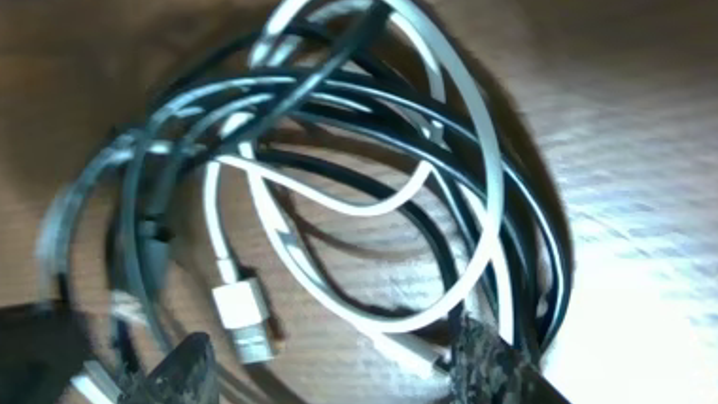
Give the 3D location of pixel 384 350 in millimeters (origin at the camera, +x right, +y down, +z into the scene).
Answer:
(7, 43, 181)

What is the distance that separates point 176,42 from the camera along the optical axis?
0.583 ft

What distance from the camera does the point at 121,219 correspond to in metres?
0.190

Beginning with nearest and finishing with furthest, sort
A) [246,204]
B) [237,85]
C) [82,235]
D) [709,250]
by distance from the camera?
1. [709,250]
2. [237,85]
3. [246,204]
4. [82,235]

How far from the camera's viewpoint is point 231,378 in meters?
0.210

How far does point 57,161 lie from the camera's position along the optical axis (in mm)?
214

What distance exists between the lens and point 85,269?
0.225 meters

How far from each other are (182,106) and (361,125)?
0.187 feet

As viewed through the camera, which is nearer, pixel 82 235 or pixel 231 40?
pixel 231 40

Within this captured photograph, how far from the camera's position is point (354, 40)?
149mm

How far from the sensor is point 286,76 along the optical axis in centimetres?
15.5

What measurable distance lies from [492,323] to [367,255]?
1.48 inches

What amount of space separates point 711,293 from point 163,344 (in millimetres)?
160

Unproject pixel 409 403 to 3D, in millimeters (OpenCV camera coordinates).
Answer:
(14, 59, 183)

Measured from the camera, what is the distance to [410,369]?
179 mm

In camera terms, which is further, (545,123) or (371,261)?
(371,261)

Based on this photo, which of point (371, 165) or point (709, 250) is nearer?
point (709, 250)

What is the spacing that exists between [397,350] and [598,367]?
2.07 inches

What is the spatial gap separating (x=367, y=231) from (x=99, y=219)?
104mm

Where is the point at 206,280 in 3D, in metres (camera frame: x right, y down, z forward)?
(-0.051, 0.026, 0.202)

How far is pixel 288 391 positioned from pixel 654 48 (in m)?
0.146

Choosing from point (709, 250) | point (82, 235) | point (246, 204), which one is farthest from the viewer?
point (82, 235)

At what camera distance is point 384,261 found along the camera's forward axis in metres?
0.172
